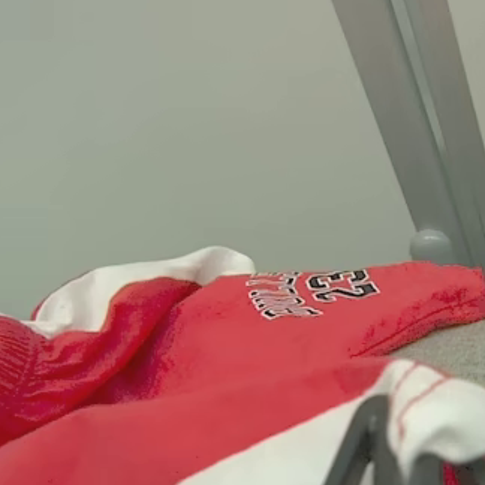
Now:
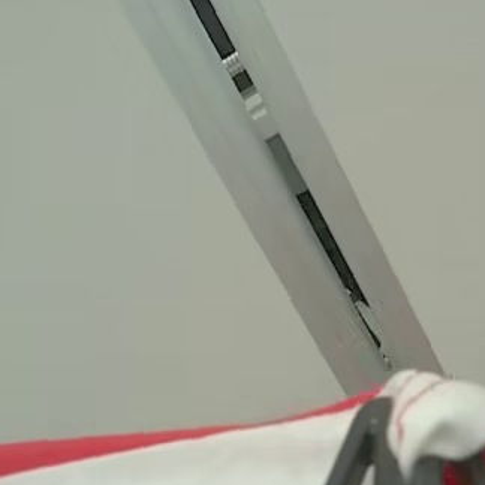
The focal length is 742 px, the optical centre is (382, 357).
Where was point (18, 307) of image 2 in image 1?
out of view
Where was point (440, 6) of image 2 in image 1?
out of view
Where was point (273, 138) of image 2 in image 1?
out of view
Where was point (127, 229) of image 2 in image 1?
out of view
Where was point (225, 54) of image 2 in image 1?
out of view
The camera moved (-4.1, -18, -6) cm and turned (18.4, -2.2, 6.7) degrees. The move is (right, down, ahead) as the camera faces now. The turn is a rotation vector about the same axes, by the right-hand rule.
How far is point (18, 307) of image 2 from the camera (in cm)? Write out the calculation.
Match in image 1: out of view, so can't triangulate
Estimated depth ≈ 61.8 cm
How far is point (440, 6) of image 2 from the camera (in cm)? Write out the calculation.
Match in image 1: out of view, so can't triangulate
Estimated depth ≈ 44.7 cm
